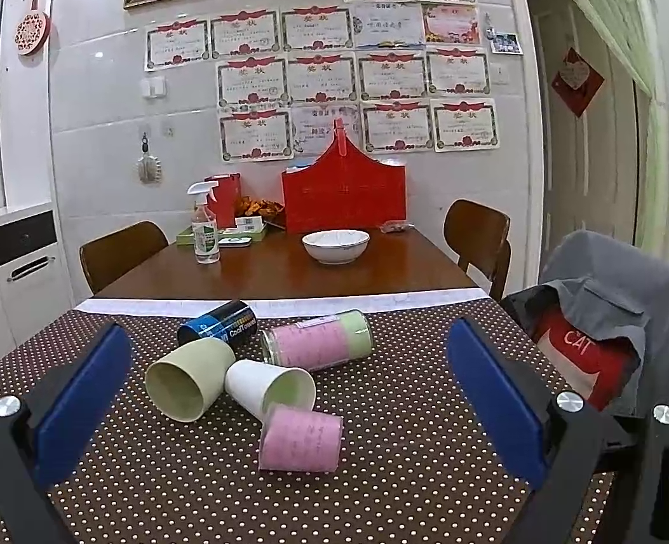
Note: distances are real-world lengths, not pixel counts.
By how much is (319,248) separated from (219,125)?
0.784m

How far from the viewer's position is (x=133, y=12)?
1.210 meters

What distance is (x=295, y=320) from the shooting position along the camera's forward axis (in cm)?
67.2

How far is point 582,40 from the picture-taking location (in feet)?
5.517

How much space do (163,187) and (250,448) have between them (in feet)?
4.406

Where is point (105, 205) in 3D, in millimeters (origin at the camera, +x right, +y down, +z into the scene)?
(-986, -262, 1468)

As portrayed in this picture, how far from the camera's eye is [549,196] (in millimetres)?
2343

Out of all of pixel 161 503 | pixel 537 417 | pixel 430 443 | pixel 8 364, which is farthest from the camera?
pixel 8 364

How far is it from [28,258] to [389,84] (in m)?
1.643

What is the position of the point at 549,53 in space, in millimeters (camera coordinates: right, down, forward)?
(1440, -1315, 1952)

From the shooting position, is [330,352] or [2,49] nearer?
[330,352]

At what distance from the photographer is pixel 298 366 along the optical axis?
0.479m

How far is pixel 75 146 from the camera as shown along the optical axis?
4.527 ft

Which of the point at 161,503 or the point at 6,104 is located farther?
the point at 6,104

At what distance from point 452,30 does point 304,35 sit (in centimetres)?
59.9

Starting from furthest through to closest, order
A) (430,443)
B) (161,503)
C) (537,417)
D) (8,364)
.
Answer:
(8,364), (430,443), (161,503), (537,417)

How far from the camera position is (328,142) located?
4.669 ft

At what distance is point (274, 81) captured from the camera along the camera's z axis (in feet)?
4.407

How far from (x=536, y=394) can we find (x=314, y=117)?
145.3cm

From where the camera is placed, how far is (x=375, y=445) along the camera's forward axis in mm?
374

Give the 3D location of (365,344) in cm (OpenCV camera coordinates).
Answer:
(4.2, 9.5, 50.9)

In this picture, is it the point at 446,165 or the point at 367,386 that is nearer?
the point at 367,386

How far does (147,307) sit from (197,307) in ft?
0.348
